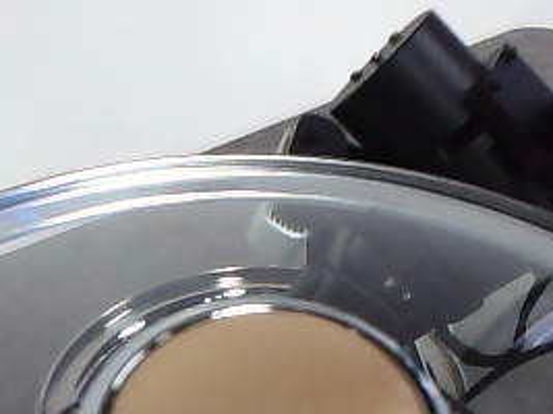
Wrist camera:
Between the surface at (458,367) and the surface at (382,379), the one that comes first in depth is the surface at (382,379).
Measured from the camera, the closer of the surface at (371,259) and the surface at (355,119) is the surface at (371,259).
The surface at (27,230) is at a depth of 18.0 cm.
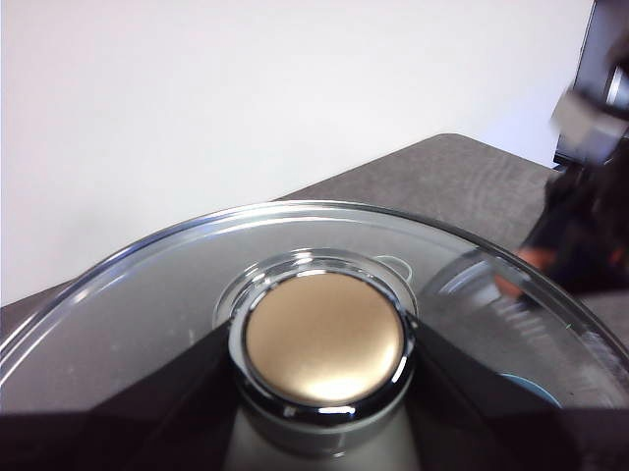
Between the surface at (518,116) and the surface at (438,424), the one that comes first in depth is the surface at (438,424).
Measured from the camera, the closer of the surface at (428,156) and the lid near (324,339) is the lid near (324,339).
The surface at (537,165) is at a depth of 105.2 cm.
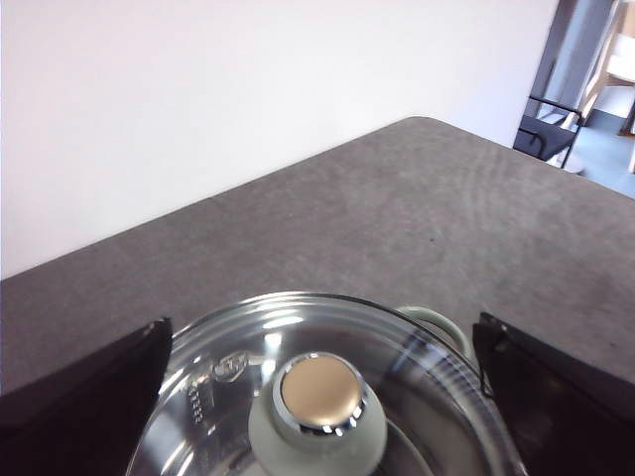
Between the surface at (426,342) and the surface at (483,28), the one that comes first in depth is the surface at (426,342).
Measured from the camera, the closer of the surface at (204,242) and the surface at (437,198) is the surface at (204,242).
The surface at (133,76) is at a depth of 53.1 cm.
